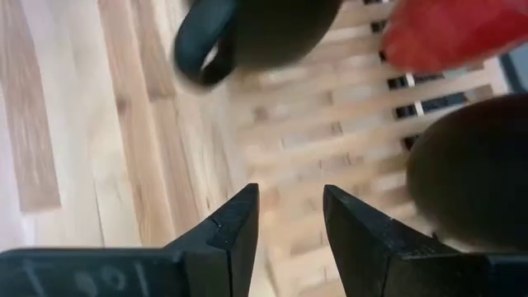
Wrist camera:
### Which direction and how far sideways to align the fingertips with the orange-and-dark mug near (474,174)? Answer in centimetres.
About 11.0 centimetres right, I think.

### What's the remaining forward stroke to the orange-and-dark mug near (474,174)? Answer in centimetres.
Approx. 4.5 centimetres.

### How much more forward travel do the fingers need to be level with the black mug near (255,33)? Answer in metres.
That'd be 0.071 metres.

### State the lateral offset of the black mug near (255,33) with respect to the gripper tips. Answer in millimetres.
About 17 millimetres left, I think.

